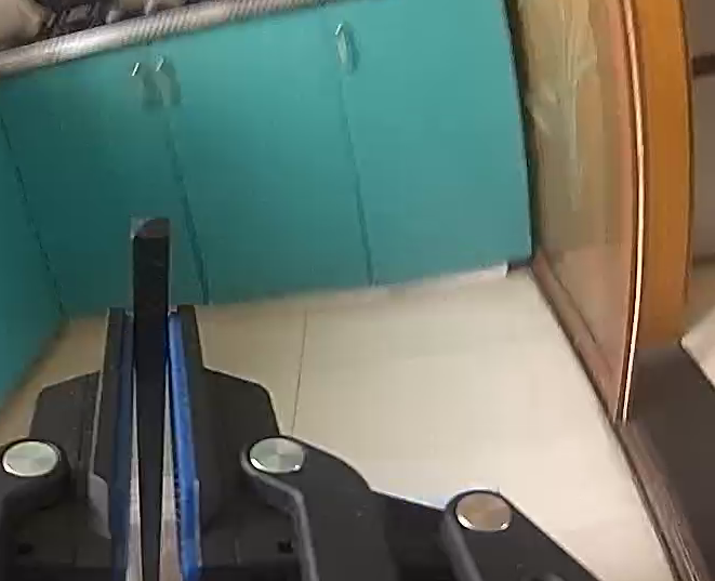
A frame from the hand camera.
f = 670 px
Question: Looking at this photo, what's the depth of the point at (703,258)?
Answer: It's about 1.56m away.

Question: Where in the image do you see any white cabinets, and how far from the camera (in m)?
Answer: I can't spot any white cabinets.

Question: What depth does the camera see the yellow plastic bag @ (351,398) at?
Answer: I don't see a yellow plastic bag.

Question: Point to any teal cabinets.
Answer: (273,150)

